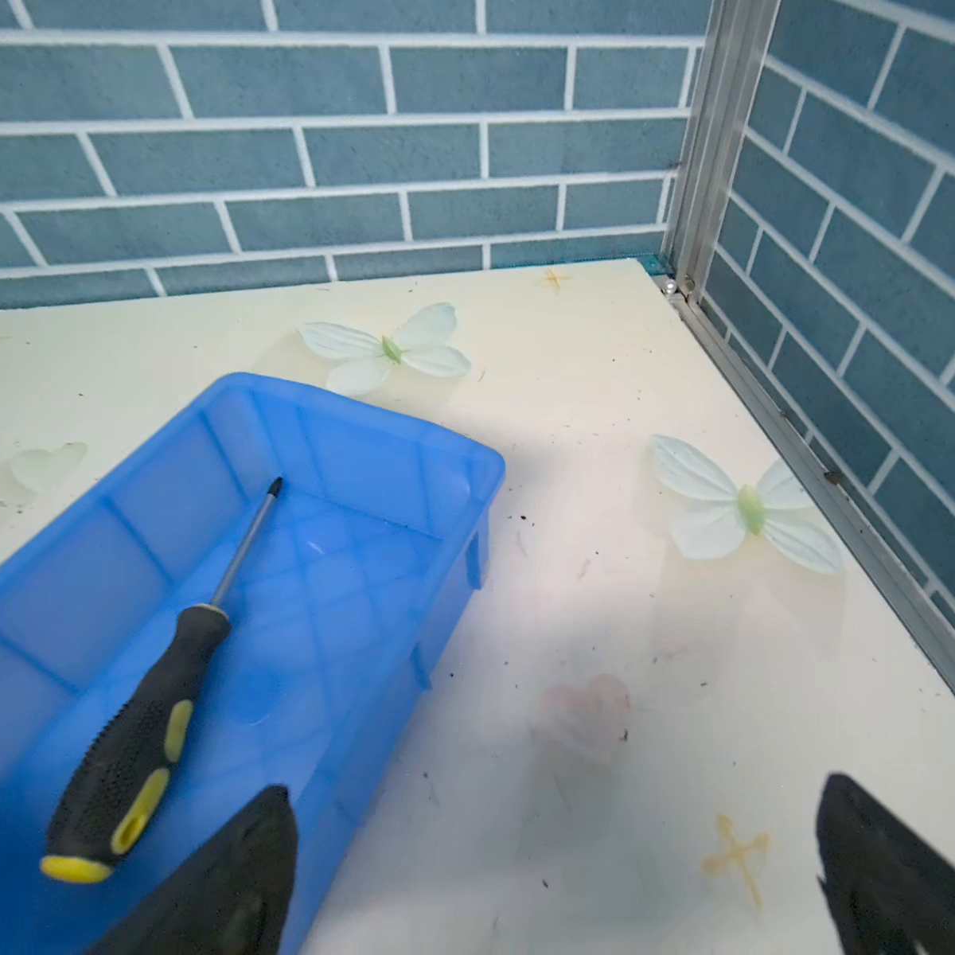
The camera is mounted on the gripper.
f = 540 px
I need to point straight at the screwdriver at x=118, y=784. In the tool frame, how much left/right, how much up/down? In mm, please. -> 133 millimetres left, then 63 millimetres down.
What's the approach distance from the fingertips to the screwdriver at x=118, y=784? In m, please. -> 0.048 metres.
